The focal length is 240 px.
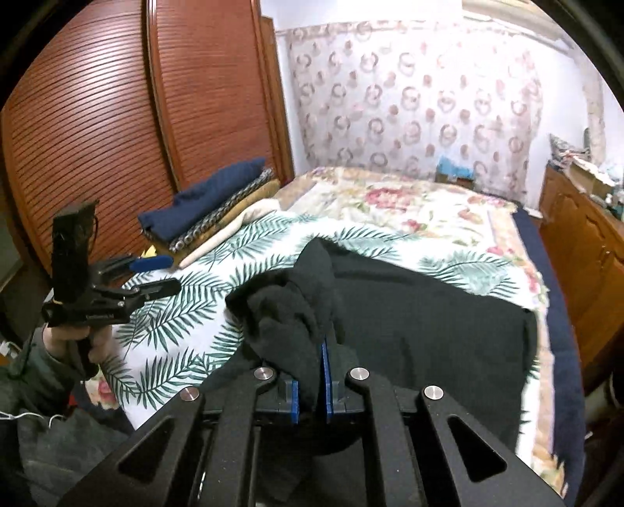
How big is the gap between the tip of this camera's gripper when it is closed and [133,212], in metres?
0.80

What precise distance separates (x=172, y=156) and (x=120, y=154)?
207 millimetres

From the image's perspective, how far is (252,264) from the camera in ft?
1.24

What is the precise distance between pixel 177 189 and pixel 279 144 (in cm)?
65.7

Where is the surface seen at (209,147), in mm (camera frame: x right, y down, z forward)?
(-404, -475, 824)

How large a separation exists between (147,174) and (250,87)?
0.64 m

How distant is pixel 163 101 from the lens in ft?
1.89

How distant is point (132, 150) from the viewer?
558mm

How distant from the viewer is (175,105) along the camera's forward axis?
622mm

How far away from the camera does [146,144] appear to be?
59.5cm

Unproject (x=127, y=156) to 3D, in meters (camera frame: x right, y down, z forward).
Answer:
(-0.584, -0.351, 0.548)

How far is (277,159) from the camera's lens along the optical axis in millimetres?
1226

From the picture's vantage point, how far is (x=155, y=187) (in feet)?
2.23

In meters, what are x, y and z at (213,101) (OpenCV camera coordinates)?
(-0.390, -0.663, 0.750)

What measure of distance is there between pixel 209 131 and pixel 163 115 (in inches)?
8.65

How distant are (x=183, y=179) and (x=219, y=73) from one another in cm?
48.4

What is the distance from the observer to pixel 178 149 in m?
0.71

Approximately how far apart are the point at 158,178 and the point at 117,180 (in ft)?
0.54

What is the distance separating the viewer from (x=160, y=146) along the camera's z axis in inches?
25.37
